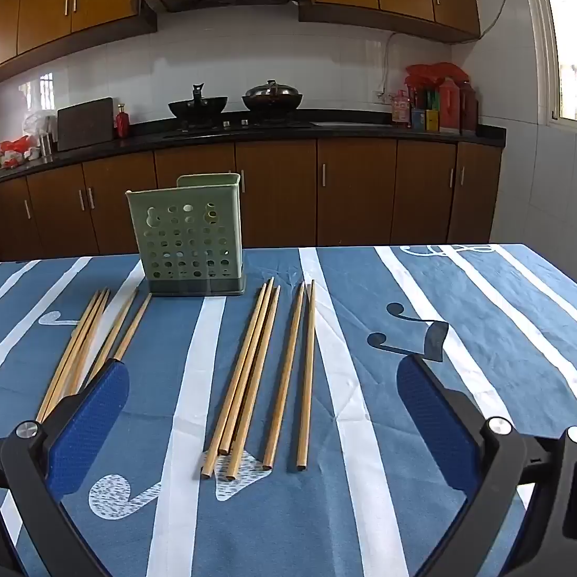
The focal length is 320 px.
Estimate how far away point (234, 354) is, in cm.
31.6
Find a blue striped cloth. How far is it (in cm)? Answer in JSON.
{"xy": [396, 499], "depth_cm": 16.7}
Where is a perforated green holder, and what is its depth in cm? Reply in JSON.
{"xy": [187, 228], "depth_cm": 37.5}
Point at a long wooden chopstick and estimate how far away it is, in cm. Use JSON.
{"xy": [300, 293], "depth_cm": 40.9}
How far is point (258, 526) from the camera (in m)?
0.159
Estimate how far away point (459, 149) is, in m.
1.458
